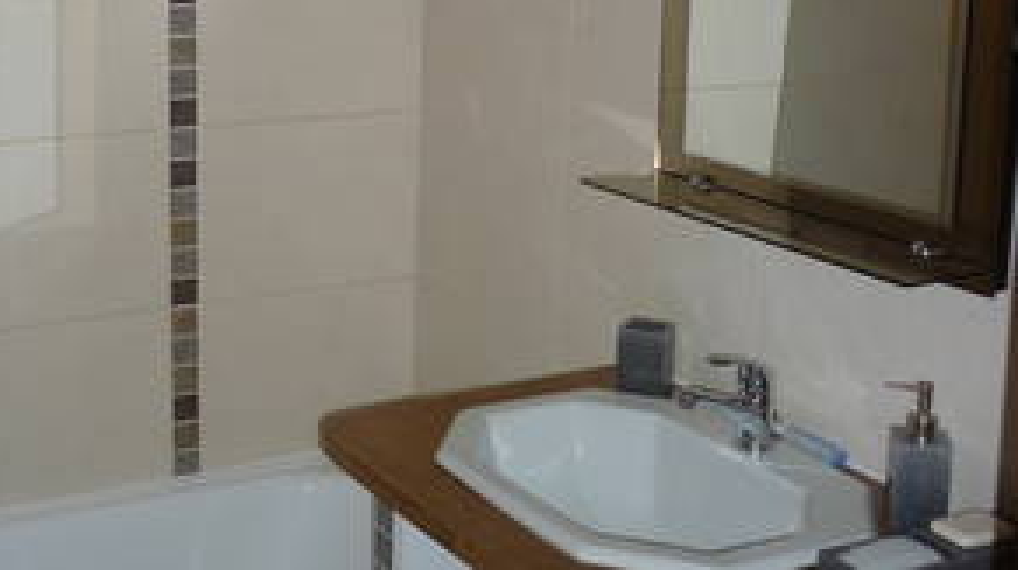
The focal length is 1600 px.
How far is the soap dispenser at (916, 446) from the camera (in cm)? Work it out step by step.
Edges: (920, 380), (914, 531)
Physical size: about 16.2 cm
Size in pixels = sqrt((920 - 914)^2 + (531 - 380)^2) = 151 px
Depth = focal length * physical size / size in pixels = 1600 * 16.2 / 151 = 171.7 cm
